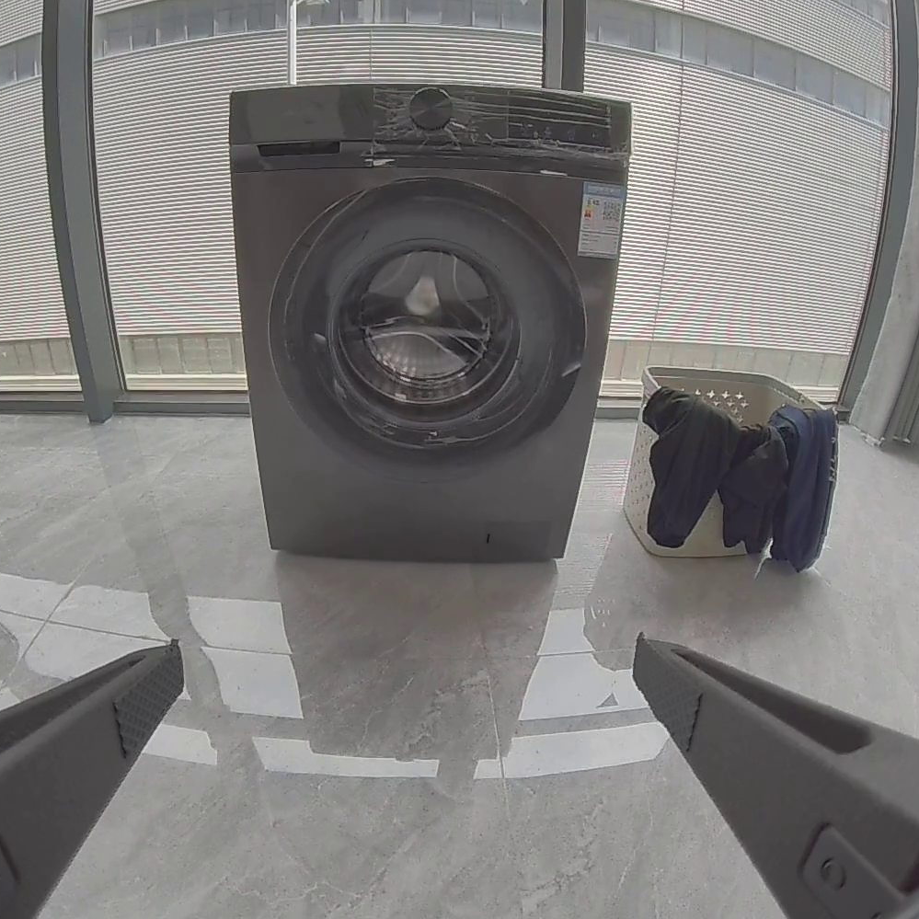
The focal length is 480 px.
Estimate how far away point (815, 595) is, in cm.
77.0
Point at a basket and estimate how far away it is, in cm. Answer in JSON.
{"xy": [751, 398], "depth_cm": 99.4}
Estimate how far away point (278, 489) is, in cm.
86.6
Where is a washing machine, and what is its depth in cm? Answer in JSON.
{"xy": [426, 242], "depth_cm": 67.8}
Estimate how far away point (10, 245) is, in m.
1.38
